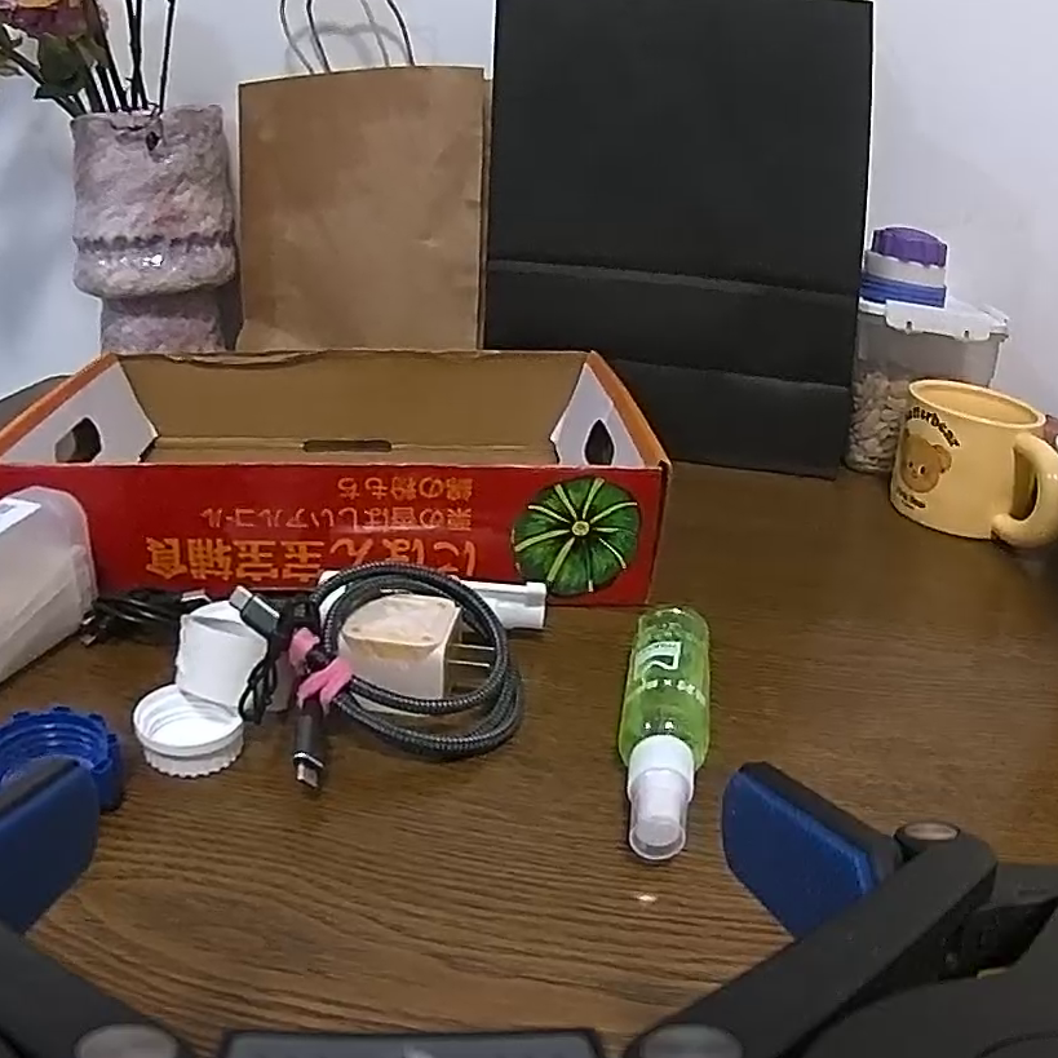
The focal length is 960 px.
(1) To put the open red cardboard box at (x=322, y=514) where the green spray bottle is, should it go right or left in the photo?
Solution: right
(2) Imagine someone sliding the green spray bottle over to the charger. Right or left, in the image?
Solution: left
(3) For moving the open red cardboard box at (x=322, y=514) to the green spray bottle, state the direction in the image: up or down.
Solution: down
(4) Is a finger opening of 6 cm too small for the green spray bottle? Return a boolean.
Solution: false
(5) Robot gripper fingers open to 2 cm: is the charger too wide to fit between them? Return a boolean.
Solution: true
